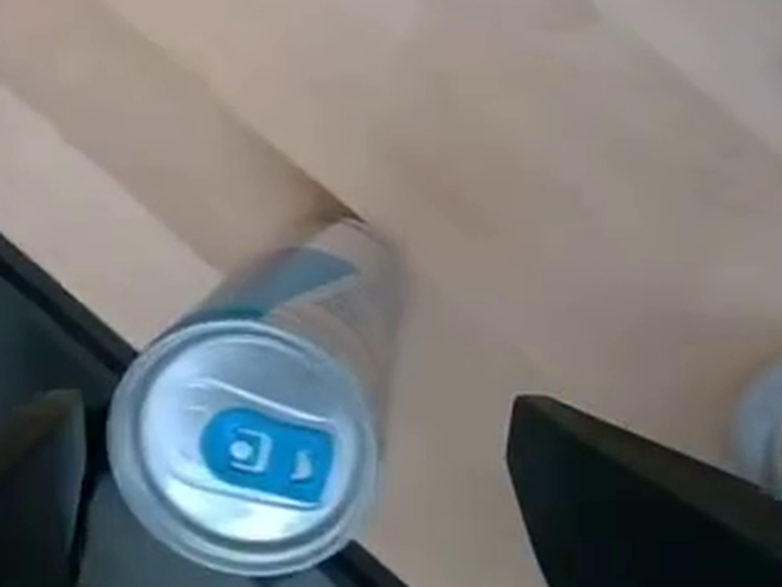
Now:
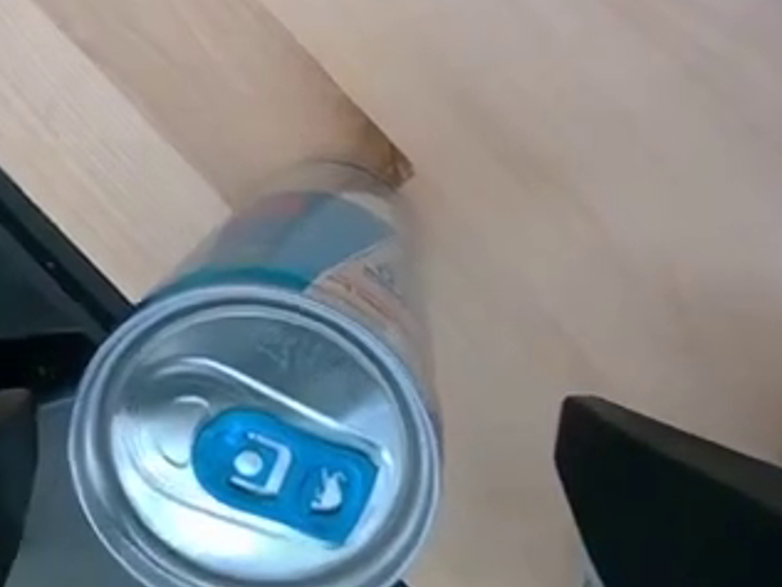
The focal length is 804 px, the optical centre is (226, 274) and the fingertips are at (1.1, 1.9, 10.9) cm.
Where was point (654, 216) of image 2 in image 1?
[577, 246]
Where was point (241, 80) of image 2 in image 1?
[216, 168]
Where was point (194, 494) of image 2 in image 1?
[204, 478]
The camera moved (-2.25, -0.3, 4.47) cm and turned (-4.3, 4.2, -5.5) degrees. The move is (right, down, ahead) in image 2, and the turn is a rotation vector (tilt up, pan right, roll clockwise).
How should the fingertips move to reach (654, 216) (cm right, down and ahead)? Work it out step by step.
In image 1: (577, 246)
Lens distortion: small
With the camera's turn undone = (577, 246) rotated by (4.3, -4.2, 5.5) degrees = (514, 217)
Parallax in x = 514 − 654 = -140 px
Pixels from centre = 514 − 226 = 288 px
Depth = (focal length × move right − pixels from centre × move ahead) ÷ parallax = (804 × (-2.25) − 288 × 4.47) ÷ (-140) = (-1809 − 1287.36) ÷ (-140) = -3096.36 ÷ (-140) = 22.1 cm
Right of the camera = (x − centre x) × depth ÷ focal length = (654 − 226) × 22.1 ÷ 804 = 11.8 cm
Down from the camera = (y − centre y) × depth ÷ focal length = (216 − 274) × 22.1 ÷ 804 = -1.6 cm
From the fingertips = (right, down, depth) − fingertips = (11.8, -1.6, 22.1) − (1.1, 1.9, 10.9) = (10.7, -3.5, 11.2) cm
Would closing now pinch that exact spot? no
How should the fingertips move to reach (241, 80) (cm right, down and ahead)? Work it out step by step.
In image 1: (216, 168)
Lens distortion: small
With the camera's turn undone = (216, 168) rotated by (4.3, -4.2, 5.5) degrees = (170, 102)
Parallax in x = 170 − 241 = -71 px
Pixels from centre = 170 − 226 = -56 px
Depth = (focal length × move right − pixels from centre × move ahead) ÷ parallax = (804 × (-2.25) − (-56) × 4.47) ÷ (-71) = (-1809 − (-250.32)) ÷ (-71) = -1558.68 ÷ (-71) = 22.0 cm
Right of the camera = (x − centre x) × depth ÷ focal length = (241 − 226) × 22.0 ÷ 804 = 0.4 cm
Down from the camera = (y − centre y) × depth ÷ focal length = (80 − 274) × 22.0 ÷ 804 = -5.3 cm
From the fingertips = (right, down, depth) − fingertips = (0.4, -5.3, 22.0) − (1.1, 1.9, 10.9) = (-0.7, -7.2, 11.1) cm
Would closing now pinch that exact spot? no
